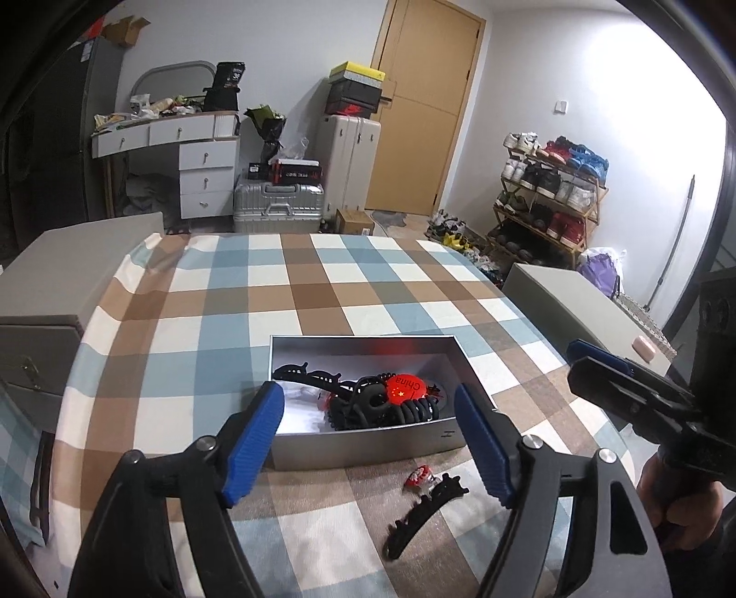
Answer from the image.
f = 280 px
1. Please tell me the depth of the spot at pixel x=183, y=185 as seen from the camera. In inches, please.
about 48.4 in
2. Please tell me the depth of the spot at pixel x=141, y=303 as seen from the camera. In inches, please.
about 12.0 in
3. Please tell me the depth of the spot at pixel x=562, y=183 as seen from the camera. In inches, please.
about 44.5 in
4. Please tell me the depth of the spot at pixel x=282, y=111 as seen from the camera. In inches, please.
about 59.7 in
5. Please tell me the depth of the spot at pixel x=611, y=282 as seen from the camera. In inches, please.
about 38.4 in
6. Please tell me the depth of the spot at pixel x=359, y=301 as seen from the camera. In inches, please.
about 16.2 in
